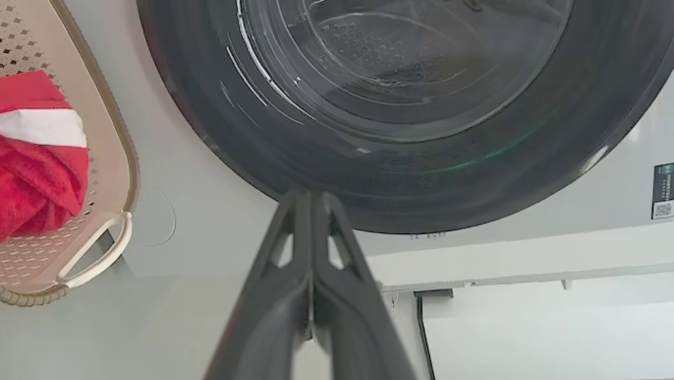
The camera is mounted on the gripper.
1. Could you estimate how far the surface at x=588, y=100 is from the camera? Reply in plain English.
16.6 inches or so.
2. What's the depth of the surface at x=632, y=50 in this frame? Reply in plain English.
About 15.3 inches from the camera.
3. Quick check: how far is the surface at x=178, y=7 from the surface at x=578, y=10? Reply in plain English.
Roughly 14.0 inches in a straight line.
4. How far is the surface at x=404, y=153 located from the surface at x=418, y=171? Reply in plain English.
Close to 0.9 inches.
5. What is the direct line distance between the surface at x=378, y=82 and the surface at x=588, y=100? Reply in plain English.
I'd say 7.6 inches.
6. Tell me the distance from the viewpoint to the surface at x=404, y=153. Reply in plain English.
Roughly 19.0 inches from the viewpoint.
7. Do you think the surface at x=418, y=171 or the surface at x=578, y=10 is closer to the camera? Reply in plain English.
The surface at x=578, y=10 is closer to the camera.
